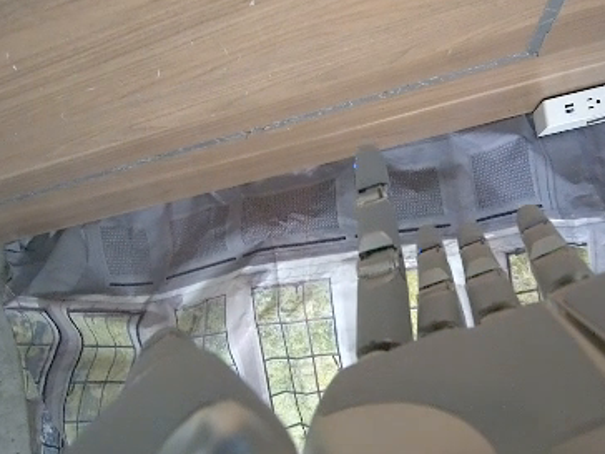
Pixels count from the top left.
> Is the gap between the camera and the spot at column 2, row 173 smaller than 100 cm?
yes
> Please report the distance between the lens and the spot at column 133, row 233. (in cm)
approx. 95.6 cm
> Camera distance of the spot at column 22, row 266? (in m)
approx. 1.093 m
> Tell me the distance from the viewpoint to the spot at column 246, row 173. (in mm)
approx. 769 mm
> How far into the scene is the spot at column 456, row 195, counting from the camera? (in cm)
approx. 65.4 cm
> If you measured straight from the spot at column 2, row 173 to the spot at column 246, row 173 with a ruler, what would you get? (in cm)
approx. 33.5 cm
